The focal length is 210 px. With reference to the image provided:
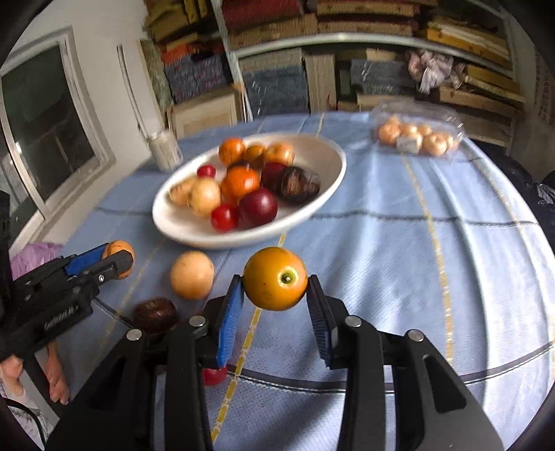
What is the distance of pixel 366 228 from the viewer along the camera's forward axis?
197 millimetres

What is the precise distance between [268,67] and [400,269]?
1.34 meters

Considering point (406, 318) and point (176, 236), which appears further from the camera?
point (176, 236)

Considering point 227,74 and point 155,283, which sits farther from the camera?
point 227,74

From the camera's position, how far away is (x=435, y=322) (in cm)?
11.4

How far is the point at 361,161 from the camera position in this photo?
29.2 cm

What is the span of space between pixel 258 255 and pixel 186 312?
10.7cm

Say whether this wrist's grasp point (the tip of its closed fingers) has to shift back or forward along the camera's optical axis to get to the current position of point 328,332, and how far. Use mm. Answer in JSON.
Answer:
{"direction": "back", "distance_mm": 59}

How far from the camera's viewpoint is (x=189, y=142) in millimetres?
570

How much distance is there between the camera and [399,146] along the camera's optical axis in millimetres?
294

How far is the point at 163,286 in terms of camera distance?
0.645ft

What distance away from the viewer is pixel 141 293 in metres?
0.19

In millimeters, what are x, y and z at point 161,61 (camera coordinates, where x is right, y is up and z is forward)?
(-885, 1313, 1112)

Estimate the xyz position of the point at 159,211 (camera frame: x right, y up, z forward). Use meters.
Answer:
(-0.146, 0.022, 0.244)

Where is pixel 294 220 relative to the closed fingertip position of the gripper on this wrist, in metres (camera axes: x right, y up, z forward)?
(0.016, 0.043, 0.047)

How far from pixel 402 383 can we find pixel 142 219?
37.6cm

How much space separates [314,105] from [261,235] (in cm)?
124.9

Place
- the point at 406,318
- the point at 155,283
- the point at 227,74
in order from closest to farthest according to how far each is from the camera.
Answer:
1. the point at 406,318
2. the point at 155,283
3. the point at 227,74

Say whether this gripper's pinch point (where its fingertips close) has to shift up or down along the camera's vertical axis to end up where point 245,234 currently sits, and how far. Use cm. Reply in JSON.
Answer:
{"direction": "up", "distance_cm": 3.2}

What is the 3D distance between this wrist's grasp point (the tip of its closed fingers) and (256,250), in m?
0.08

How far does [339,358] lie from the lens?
6.1 centimetres

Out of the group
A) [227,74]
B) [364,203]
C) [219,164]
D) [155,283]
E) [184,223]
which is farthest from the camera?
[227,74]

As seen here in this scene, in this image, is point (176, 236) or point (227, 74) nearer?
point (176, 236)

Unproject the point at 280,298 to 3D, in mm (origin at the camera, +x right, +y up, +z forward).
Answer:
(3, -36, 105)

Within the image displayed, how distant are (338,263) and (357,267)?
1.7cm

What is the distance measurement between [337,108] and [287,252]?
1.27 metres

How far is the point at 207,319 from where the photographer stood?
0.07m
